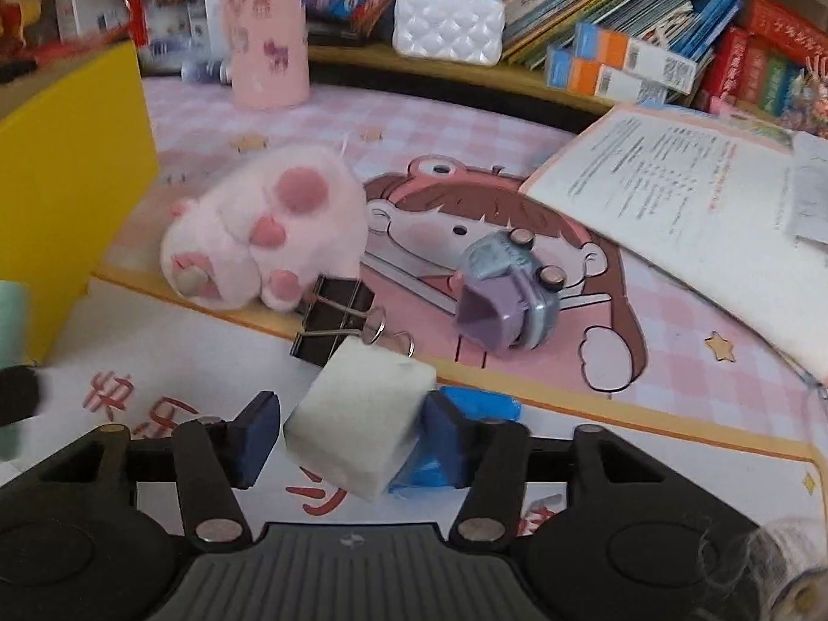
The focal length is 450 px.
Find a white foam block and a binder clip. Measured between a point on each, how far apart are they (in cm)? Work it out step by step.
White foam block: pixel (359, 424), depth ~ 14.2 cm
Binder clip: pixel (332, 319), depth ~ 19.3 cm
Offset in the image plane ~ 3.4 cm
Depth offset = 19.3 - 14.2 = 5.1 cm
Distance = sqrt(offset in the image plane**2 + depth offset**2) = sqrt(3.4**2 + 5.1**2) = 6.1 cm
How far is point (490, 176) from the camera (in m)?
0.331
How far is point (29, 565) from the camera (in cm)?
4.0
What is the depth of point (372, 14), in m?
0.475
